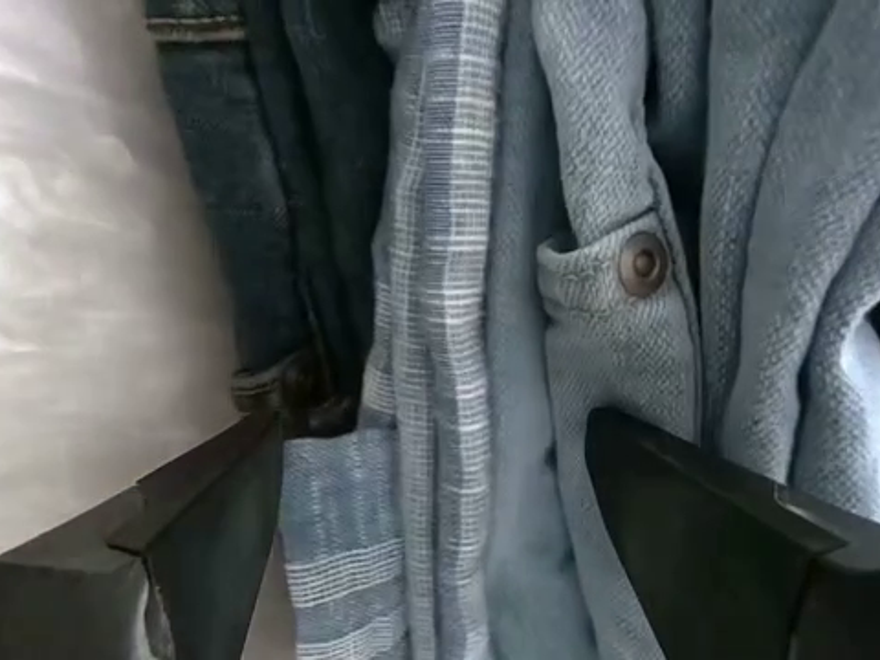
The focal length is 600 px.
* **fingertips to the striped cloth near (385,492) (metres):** 0.015
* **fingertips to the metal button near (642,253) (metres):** 0.047
